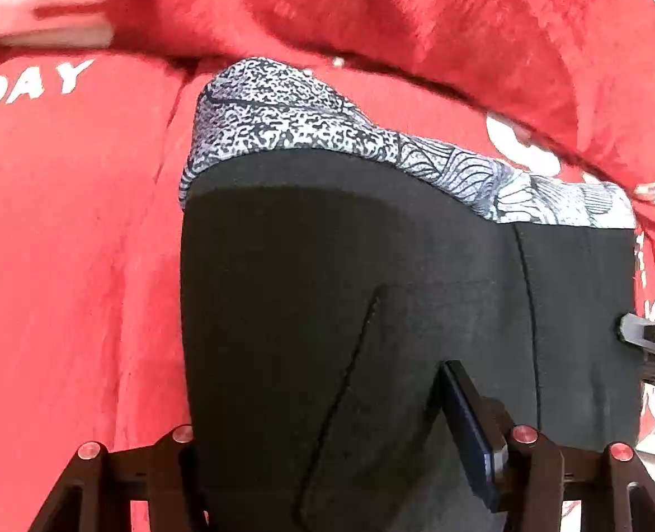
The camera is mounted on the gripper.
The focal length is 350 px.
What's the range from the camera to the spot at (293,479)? Around 8.0 cm
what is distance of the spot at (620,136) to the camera Around 23.9 cm
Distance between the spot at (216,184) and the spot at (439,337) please Around 8.8 cm
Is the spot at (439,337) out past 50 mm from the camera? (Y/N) Y
